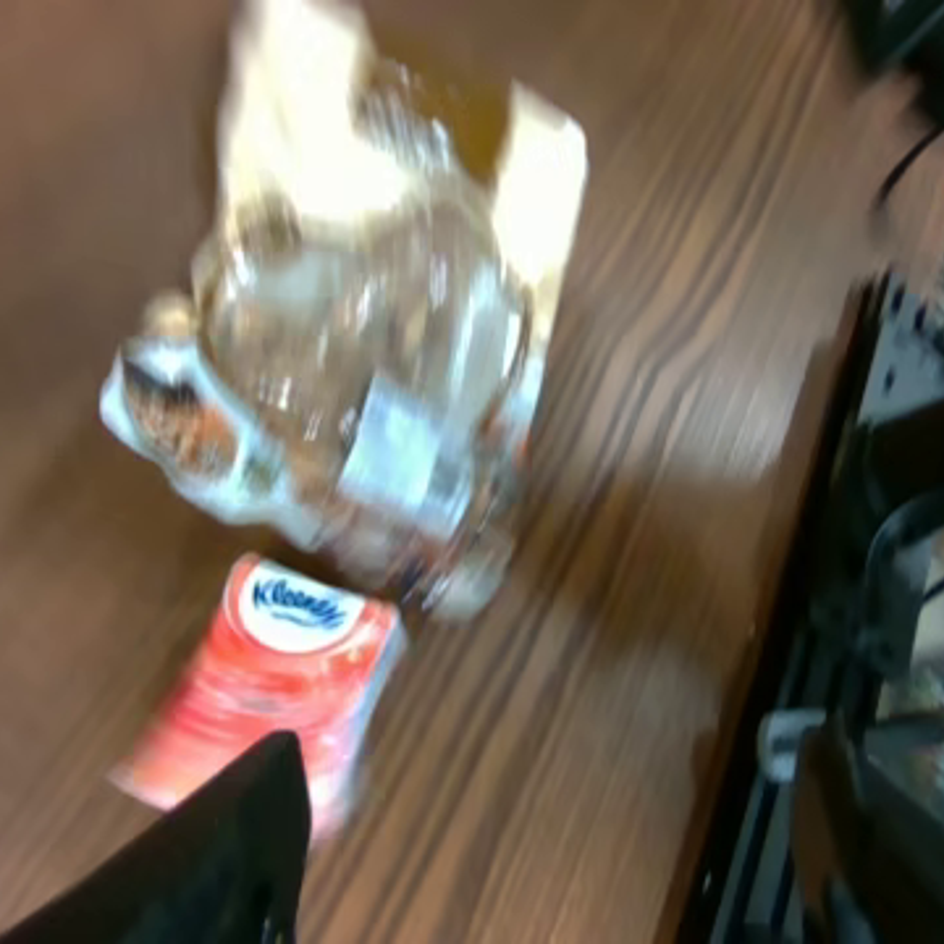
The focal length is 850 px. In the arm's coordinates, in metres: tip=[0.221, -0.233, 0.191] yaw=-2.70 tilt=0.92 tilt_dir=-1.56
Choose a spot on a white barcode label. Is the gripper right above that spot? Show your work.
White barcode label: pixel (405, 475)
Going straight down, the gripper lands at: (234, 776)
Gap right in the picture ≈ 0.033 m
Gap up in the picture ≈ 0.094 m
Picture right, in the arm's axes = (cos(yaw), sin(yaw)) = (cos(-2.70), sin(-2.70)) = (-0.904, -0.427)
Picture up, in the arm's axes = (-sin(yaw), cos(yaw)) = (0.427, -0.904)
Move = gap right * picture right + gap up * picture up = 0.033 * (-0.904, -0.427) + 0.094 * (0.427, -0.904) = (0.010, -0.099) m
New position = tip + move = (0.221, -0.233) + (0.010, -0.099) = (0.231, -0.332) m
Length of the move = sqrt(0.010^2 + (-0.099)^2) = 0.100 m
Lined up (within 0.02 m)? 0.100 >= 0.02, so no
